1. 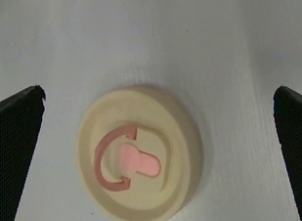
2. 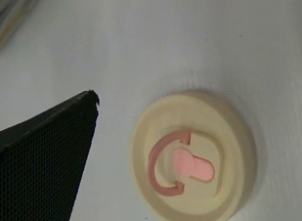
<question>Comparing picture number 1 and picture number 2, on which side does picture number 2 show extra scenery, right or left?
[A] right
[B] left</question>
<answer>B</answer>
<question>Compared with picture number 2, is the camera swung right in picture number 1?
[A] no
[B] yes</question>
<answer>B</answer>
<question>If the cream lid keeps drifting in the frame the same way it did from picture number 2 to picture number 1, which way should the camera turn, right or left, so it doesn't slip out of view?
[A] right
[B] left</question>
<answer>B</answer>
